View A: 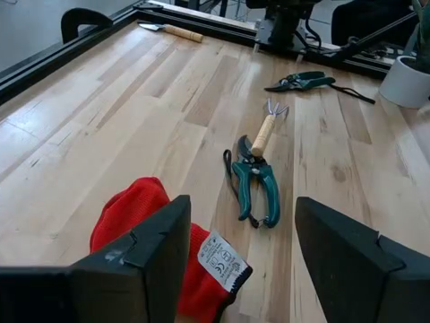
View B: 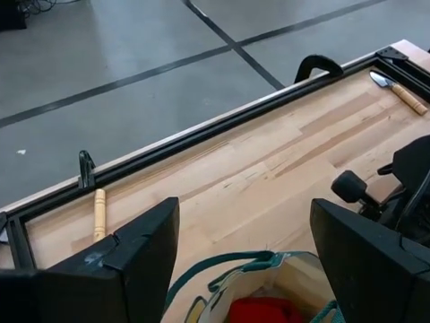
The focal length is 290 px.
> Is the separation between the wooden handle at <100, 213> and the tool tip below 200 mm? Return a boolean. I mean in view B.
False
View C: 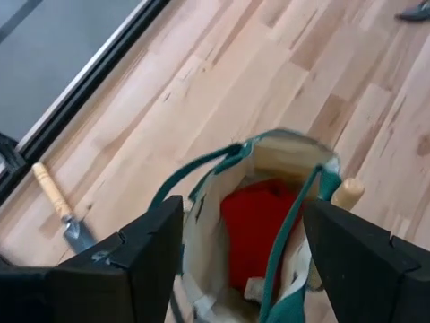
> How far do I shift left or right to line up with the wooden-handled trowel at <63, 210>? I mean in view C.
Left 220 mm
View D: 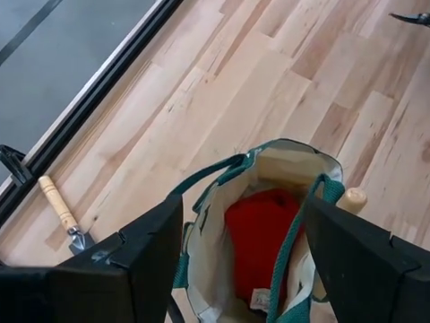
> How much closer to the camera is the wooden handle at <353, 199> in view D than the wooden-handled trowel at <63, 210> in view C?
173 mm
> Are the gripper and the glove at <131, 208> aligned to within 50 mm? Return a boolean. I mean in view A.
False
